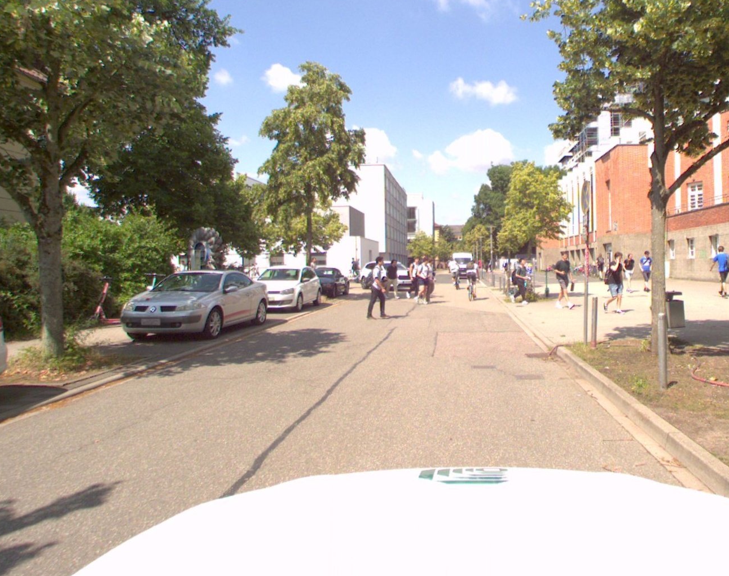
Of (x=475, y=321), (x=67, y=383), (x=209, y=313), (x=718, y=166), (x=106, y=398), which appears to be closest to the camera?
(x=106, y=398)

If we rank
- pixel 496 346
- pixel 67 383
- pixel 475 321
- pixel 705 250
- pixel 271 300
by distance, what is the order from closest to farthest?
pixel 67 383, pixel 496 346, pixel 475 321, pixel 271 300, pixel 705 250

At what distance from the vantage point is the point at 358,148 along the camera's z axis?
70.2ft

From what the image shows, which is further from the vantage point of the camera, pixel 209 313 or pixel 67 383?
pixel 209 313

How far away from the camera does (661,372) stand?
6426mm

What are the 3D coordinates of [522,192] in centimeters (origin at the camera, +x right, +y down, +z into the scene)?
(670, -392, 2193)

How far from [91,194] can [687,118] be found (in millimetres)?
31317

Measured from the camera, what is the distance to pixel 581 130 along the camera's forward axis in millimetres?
8748

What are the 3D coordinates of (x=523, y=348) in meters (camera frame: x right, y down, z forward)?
(3.04, 1.12, 10.01)

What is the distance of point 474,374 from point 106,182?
22.9 feet

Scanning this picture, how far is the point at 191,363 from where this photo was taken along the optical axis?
9.46m

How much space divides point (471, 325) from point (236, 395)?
26.2 ft

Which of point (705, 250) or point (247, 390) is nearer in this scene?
point (247, 390)

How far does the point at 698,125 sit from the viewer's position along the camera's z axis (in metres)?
9.32

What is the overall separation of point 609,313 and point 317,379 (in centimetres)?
1052

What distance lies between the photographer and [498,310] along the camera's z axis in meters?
17.8

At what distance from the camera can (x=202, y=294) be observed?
39.3 ft

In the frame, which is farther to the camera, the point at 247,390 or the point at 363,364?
the point at 363,364

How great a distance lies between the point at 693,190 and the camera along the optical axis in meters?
32.7

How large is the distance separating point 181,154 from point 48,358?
75.5 feet

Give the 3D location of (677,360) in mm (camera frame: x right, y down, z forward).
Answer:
(4315, 996, 6960)

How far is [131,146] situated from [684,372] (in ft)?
31.7

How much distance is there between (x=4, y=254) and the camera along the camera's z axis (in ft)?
46.2
